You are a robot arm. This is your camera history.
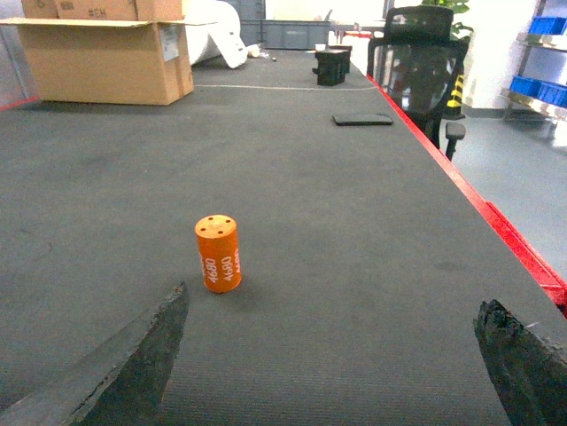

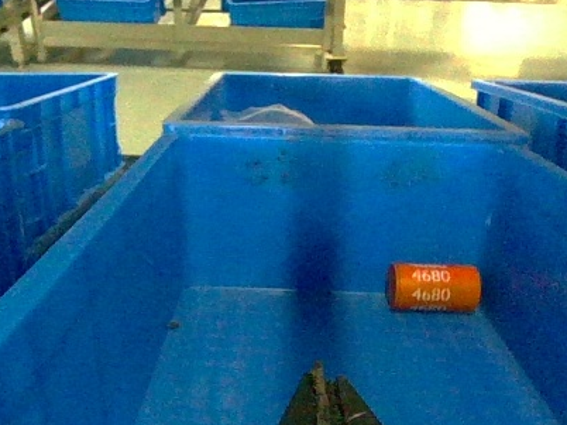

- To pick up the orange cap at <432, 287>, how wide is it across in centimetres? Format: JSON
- {"result_cm": 4.3}
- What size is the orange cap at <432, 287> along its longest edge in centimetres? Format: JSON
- {"result_cm": 8.4}
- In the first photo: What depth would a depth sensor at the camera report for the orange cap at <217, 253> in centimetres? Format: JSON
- {"result_cm": 38.3}
